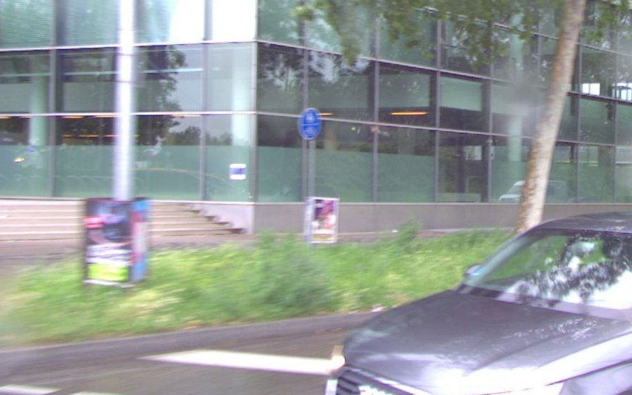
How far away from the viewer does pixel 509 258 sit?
14.9 ft

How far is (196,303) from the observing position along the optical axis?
8.08 metres

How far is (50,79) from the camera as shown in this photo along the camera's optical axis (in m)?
22.6

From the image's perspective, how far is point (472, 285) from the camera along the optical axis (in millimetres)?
4518

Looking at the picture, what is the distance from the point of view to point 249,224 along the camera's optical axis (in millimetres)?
20343

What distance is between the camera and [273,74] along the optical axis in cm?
2778

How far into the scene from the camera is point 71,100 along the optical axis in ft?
141

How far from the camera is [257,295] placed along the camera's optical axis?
7.94 metres

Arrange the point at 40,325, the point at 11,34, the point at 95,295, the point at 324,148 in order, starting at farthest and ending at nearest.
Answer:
the point at 324,148
the point at 11,34
the point at 95,295
the point at 40,325

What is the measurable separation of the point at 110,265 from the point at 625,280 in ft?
17.5

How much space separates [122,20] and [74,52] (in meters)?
29.7

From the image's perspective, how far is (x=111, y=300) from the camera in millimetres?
7753

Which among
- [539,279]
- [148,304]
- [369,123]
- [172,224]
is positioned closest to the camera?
[539,279]

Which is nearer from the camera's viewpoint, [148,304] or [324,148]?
[148,304]

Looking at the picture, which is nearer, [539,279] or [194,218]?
[539,279]

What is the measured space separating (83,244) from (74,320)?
1.12m

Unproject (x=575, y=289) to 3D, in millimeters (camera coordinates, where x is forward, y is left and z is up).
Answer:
(4937, -1889, -644)

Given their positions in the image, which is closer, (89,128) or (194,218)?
(194,218)

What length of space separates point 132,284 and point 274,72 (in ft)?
67.7

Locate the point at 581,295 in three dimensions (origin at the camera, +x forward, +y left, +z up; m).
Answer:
(5.08, -1.99, -0.70)

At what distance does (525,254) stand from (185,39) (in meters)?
17.9

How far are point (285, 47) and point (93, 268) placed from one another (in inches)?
727

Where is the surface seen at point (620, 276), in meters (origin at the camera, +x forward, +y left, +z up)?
(4.81, -2.18, -0.54)
